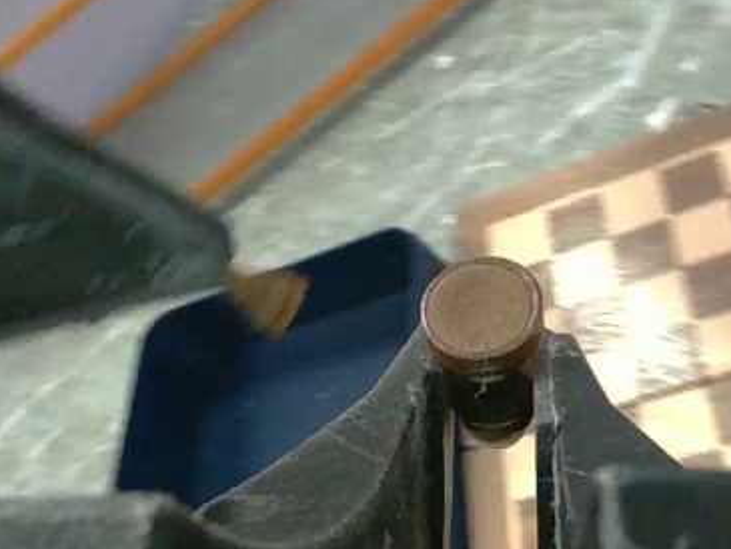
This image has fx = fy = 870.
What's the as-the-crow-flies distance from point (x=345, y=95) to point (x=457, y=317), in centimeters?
Straight line: 53 centimeters.
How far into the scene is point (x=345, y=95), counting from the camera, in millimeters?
Point (x=345, y=95) sits about 633 millimeters away.
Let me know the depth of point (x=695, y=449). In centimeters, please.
Depth: 34 centimeters.
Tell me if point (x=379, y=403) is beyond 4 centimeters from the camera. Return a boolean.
true
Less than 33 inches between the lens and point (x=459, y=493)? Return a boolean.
true
